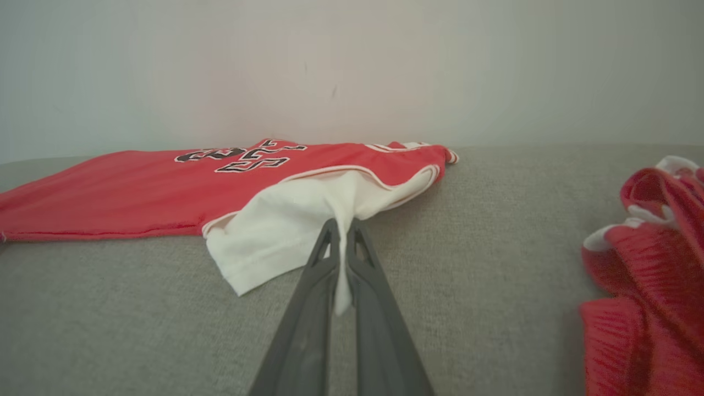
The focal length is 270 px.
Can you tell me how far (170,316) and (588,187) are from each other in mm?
322

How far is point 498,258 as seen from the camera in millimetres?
168

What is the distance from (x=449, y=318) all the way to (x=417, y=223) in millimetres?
73

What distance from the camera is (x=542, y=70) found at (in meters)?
0.28

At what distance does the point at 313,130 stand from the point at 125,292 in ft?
0.94

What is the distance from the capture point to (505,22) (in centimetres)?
26.4

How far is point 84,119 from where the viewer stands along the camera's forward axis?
470 mm

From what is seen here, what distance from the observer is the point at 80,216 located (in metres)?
0.26

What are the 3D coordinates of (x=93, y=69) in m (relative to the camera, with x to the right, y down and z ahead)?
(-0.398, -0.197, 0.397)

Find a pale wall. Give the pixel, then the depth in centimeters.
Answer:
(352, 66), 32.3 centimeters

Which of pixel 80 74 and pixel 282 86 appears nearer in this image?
pixel 282 86

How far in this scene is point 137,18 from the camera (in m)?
0.33

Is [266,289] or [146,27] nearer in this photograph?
[266,289]

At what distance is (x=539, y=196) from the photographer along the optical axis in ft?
0.69

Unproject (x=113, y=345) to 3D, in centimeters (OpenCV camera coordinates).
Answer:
(-14.2, 8.9, 15.4)

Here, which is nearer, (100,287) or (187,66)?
(100,287)

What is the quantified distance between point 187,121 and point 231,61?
0.15 metres

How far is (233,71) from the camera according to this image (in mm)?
357
